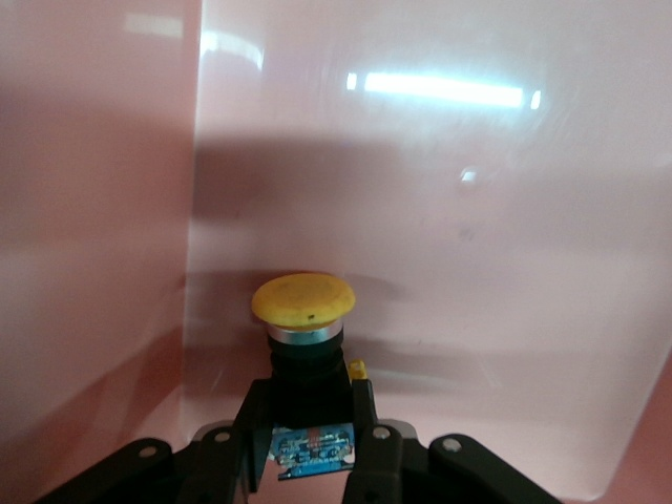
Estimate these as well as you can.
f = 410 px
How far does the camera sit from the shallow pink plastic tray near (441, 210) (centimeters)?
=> 16.5 centimeters
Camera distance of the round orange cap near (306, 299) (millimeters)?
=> 143 millimeters
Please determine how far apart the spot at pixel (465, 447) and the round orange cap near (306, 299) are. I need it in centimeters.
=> 6.8 centimeters
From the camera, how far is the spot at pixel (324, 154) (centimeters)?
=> 16.0 centimeters
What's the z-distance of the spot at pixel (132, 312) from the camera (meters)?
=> 0.143 meters
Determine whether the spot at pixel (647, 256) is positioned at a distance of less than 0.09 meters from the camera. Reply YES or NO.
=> NO
